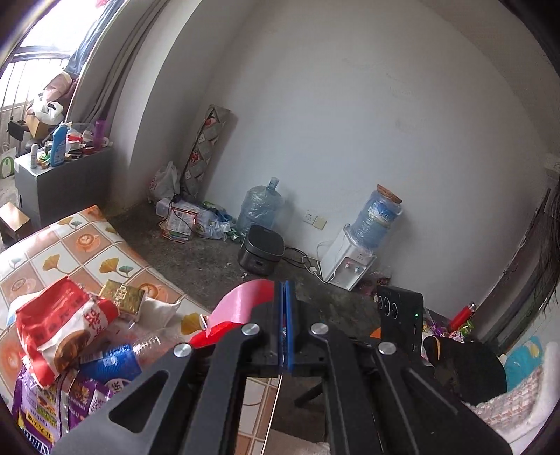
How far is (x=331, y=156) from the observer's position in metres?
1.429

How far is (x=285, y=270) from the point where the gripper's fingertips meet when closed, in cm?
134.3

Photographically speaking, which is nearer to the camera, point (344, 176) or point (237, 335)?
point (237, 335)

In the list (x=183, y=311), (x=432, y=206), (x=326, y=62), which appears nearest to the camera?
(x=183, y=311)

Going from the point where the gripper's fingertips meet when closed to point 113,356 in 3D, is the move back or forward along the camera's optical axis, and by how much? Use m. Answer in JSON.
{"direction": "forward", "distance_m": 0.024}

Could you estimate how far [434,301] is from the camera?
1.819 meters

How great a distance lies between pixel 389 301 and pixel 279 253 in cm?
102.7

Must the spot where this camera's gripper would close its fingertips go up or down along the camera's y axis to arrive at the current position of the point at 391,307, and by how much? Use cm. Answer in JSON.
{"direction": "down", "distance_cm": 3.8}

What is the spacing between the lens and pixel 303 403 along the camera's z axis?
0.660m

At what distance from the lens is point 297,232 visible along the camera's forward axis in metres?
1.698

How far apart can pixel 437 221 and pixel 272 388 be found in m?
1.866

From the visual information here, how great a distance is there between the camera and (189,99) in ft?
3.875

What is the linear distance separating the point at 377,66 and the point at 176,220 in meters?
1.778

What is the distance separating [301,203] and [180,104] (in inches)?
45.00

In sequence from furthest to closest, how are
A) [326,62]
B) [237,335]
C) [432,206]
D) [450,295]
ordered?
[450,295] > [432,206] > [326,62] > [237,335]

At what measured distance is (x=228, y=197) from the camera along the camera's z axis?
165.0 centimetres

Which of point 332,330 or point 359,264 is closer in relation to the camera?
point 332,330

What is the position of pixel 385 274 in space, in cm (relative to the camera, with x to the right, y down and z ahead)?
(91.2, 32.6, 169.3)

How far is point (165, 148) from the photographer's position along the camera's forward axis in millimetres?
1256

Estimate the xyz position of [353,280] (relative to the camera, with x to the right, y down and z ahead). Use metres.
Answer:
(0.562, 0.335, 1.554)

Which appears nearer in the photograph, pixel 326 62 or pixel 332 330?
pixel 332 330

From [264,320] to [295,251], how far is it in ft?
5.461

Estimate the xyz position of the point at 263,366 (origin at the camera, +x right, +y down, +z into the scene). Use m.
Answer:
(-0.006, 0.045, 0.065)

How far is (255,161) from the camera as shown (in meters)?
1.507

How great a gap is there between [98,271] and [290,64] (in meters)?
1.611

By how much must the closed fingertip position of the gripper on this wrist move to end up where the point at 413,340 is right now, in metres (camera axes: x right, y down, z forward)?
(0.130, 0.066, 0.030)

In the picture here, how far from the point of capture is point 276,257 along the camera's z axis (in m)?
1.201
